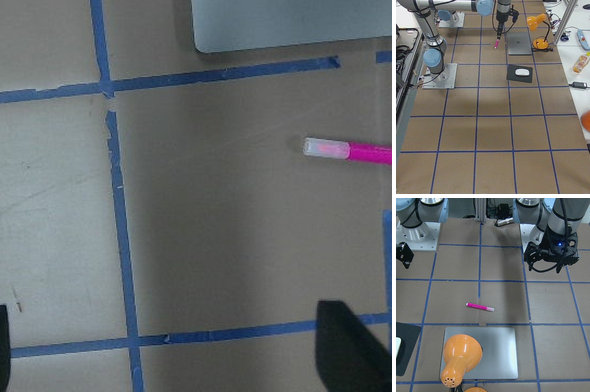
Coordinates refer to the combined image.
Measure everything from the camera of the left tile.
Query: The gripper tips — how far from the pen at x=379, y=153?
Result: Something like 35.4 cm.
